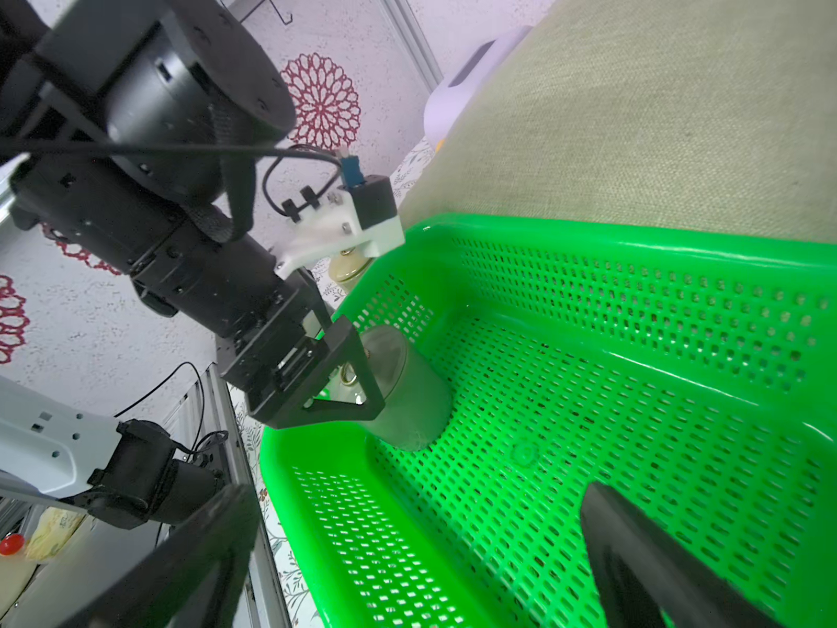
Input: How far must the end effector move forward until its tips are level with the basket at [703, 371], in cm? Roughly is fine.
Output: The basket at [703, 371] is 12 cm ahead.
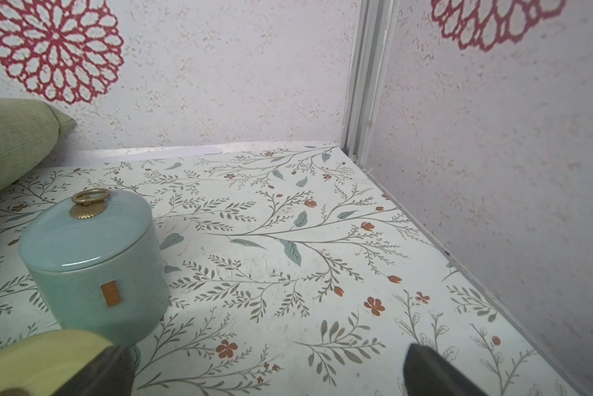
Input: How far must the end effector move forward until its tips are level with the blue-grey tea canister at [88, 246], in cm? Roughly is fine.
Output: The blue-grey tea canister at [88, 246] is 9 cm ahead.
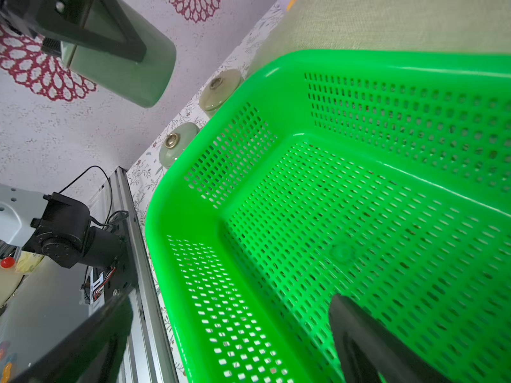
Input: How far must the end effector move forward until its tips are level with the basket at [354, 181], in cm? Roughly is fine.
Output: The basket at [354, 181] is 15 cm ahead.
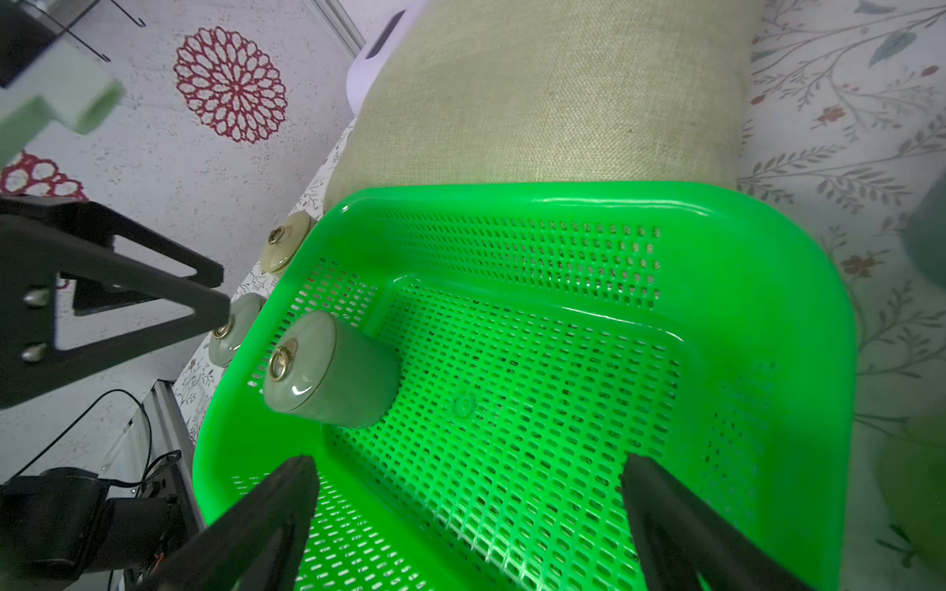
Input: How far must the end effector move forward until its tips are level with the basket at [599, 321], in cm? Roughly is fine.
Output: The basket at [599, 321] is 15 cm ahead.
